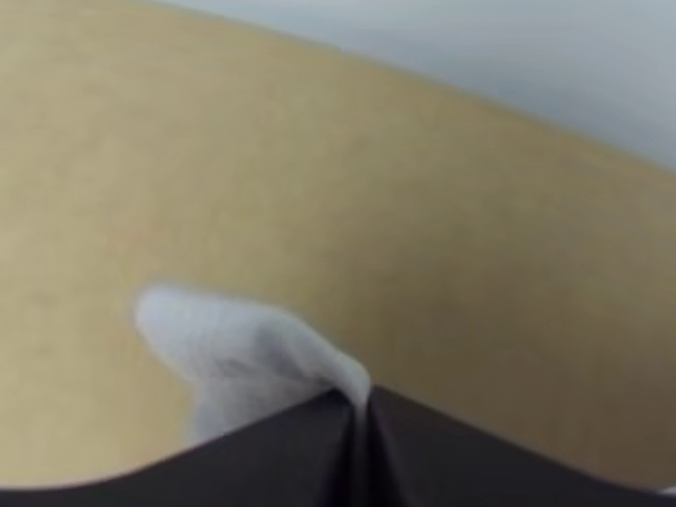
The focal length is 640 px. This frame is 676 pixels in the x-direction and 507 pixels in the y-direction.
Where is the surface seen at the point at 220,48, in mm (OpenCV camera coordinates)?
(-63, -109, 323)

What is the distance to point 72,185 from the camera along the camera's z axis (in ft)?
0.834

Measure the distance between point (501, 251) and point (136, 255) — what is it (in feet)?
0.571

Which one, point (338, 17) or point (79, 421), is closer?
point (79, 421)

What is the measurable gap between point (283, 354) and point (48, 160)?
0.192m

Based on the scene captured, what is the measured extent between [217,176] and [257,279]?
0.175 ft

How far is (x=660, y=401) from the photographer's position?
0.962ft

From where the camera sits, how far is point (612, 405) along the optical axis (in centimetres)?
28.2

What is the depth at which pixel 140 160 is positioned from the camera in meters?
0.271

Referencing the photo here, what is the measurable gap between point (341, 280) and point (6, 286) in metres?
0.140

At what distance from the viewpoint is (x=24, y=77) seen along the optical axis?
27.4cm

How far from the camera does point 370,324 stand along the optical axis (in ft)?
0.873

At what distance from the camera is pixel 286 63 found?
332mm

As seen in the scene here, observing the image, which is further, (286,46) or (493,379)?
(286,46)

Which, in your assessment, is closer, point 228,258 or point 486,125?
point 228,258

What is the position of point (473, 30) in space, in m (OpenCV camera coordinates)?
(0.079, -0.132, 0.351)

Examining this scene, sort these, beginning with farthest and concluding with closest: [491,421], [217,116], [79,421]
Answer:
1. [217,116]
2. [491,421]
3. [79,421]

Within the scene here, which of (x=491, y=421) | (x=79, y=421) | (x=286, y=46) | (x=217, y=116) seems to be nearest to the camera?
(x=79, y=421)

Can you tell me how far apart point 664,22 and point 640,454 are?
0.827 feet

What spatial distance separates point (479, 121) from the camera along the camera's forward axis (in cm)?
35.6

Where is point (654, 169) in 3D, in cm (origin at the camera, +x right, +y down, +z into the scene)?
(21.8, -5.7, 39.7)

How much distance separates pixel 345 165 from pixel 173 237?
94 mm

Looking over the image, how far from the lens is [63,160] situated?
0.850ft
